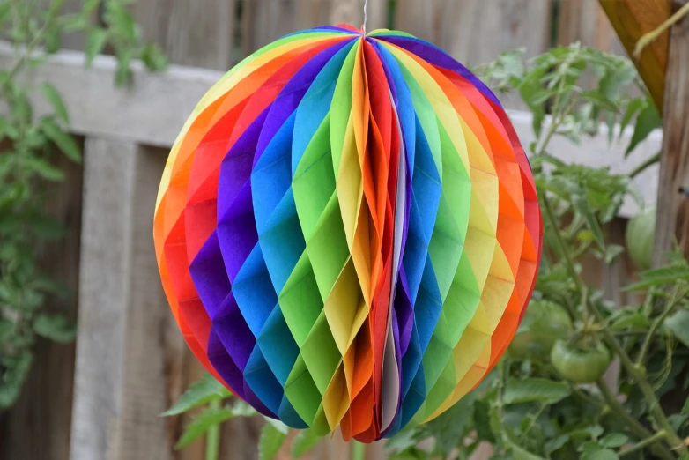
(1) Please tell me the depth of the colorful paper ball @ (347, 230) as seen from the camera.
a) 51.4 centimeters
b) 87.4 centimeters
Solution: b
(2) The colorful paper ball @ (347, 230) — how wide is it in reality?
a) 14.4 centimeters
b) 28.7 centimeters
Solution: b
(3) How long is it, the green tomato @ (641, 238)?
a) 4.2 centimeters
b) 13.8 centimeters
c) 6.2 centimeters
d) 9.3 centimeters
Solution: c
